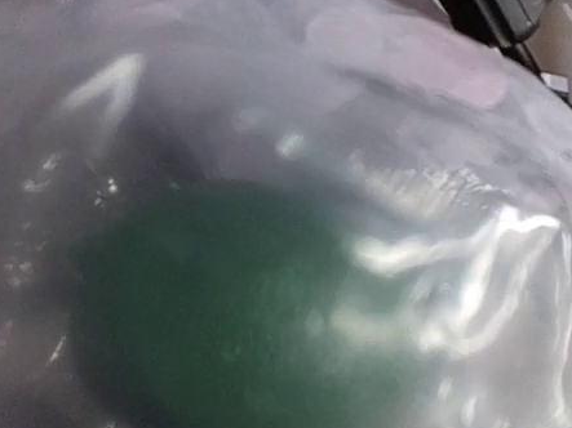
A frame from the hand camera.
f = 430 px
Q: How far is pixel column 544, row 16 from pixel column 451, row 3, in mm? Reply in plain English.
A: The estimated distance from pixel column 451, row 3 to pixel column 544, row 16 is 30 millimeters.
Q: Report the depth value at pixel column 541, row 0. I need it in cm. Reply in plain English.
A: In this image, the depth of pixel column 541, row 0 is roughly 10.1 centimeters.
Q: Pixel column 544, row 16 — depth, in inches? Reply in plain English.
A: The z-distance from the camera to pixel column 544, row 16 is 4.3 inches.
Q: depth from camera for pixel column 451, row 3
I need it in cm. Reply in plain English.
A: The distance from the camera to pixel column 451, row 3 is 12.1 centimeters.
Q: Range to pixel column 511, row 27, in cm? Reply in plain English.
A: Pixel column 511, row 27 sits 10.5 centimeters from the camera.
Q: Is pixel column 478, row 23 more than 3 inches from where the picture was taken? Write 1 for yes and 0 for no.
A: 1
